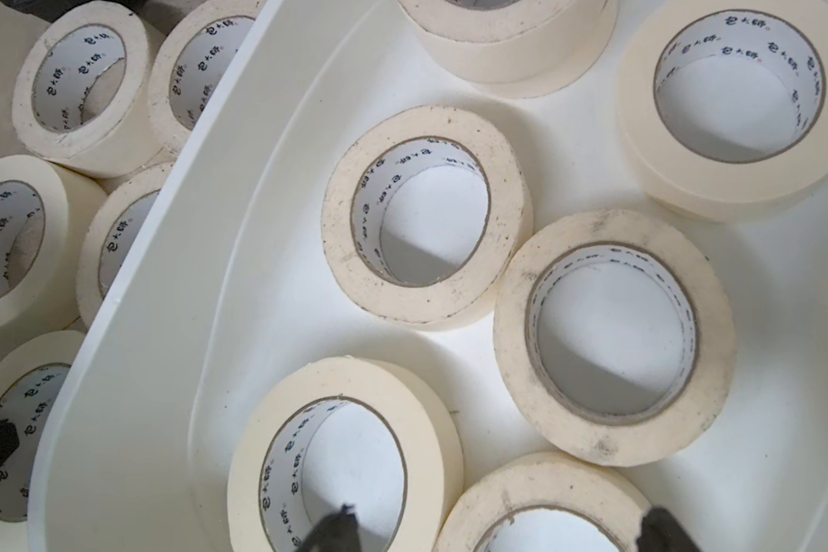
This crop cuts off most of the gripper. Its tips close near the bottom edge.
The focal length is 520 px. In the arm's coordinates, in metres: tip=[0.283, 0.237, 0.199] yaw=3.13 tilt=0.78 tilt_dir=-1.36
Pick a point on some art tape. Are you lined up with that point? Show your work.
Art tape: at (426, 217)
Where the gripper would land if lowered straight down: (561, 467)
Gap right in the image ≈ -0.081 m
Gap up in the image ≈ 0.128 m
Image right, in the arm's axes = (cos(yaw), sin(yaw)) = (cos(3.13), sin(3.13)) = (-1.000, 0.012)
Image up, in the arm's axes = (-sin(yaw), cos(yaw)) = (-0.012, -1.000)
Move = gap right · image right + gap up · image up = -0.081 · (-1.000, 0.012) + 0.128 · (-0.012, -1.000) = (0.079, -0.129) m
New position = tip + move = (0.283, 0.237) + (0.079, -0.129) = (0.362, 0.108) m
Distance to move = √(0.079² + (-0.129)²) = 0.151 m
Lined up (within 0.02 m)? 0.151 ≥ 0.02, so no
